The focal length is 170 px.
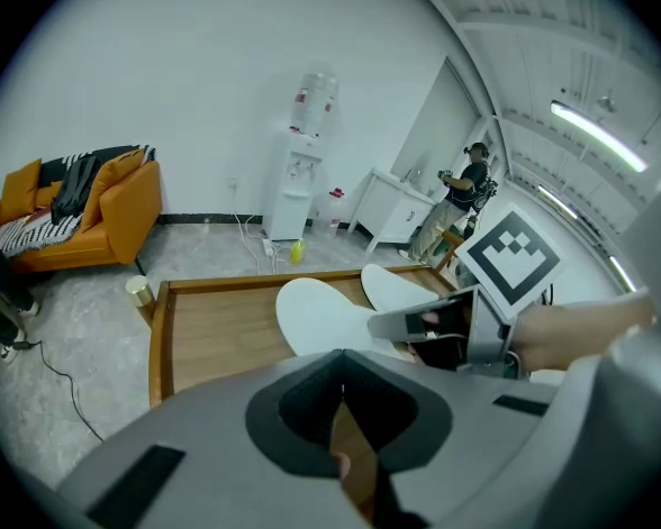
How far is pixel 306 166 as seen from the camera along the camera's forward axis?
1.122 m

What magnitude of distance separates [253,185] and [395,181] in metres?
1.299

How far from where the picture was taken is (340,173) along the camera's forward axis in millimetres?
1543

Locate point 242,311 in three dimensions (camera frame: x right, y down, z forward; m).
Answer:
(-0.107, 0.057, 0.188)

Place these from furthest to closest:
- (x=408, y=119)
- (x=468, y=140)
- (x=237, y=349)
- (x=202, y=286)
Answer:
(x=468, y=140), (x=408, y=119), (x=202, y=286), (x=237, y=349)

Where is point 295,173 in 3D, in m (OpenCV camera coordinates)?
(-0.258, -0.658, 1.127)

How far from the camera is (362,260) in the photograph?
5.626 ft

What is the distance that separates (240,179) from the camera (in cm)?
121.6

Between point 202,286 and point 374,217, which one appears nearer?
point 202,286

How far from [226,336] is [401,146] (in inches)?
87.17

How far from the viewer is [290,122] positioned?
1.010 m

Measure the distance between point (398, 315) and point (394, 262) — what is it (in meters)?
1.929

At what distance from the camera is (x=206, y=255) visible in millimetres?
1059

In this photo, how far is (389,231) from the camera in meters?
1.784

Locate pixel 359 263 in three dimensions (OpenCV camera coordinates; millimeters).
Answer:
(283, -11, 1652)

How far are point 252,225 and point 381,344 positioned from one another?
161.3cm

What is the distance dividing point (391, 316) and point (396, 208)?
164.0cm

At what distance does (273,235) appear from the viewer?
138.9 cm

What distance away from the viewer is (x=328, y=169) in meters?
1.461

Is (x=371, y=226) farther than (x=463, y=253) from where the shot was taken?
Yes

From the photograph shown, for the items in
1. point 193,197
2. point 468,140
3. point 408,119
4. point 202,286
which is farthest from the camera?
point 468,140

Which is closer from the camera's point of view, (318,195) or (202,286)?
(202,286)

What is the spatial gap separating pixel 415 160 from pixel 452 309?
2495mm
